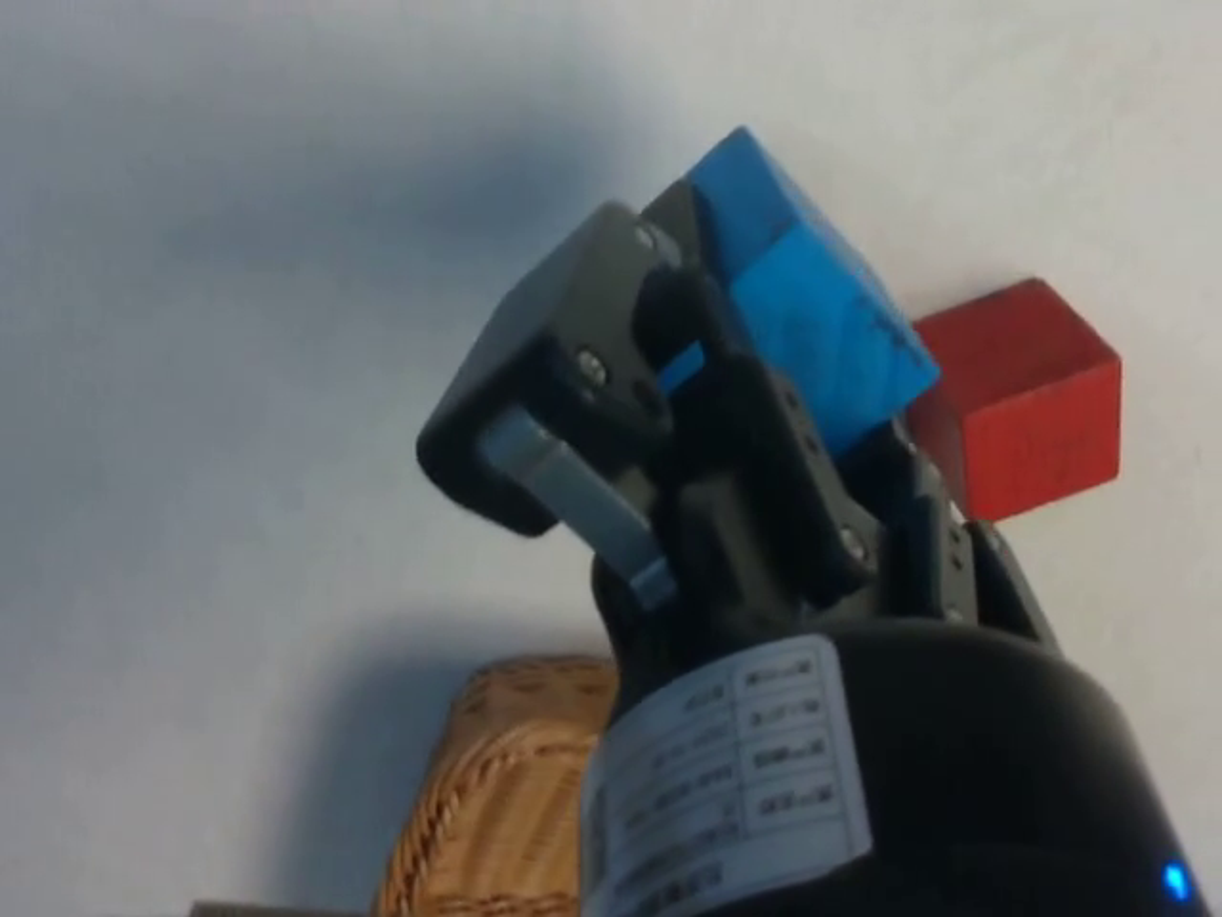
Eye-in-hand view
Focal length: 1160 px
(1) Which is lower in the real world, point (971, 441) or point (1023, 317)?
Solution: point (1023, 317)
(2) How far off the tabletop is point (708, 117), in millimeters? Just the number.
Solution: 0
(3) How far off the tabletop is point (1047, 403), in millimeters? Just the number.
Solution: 48
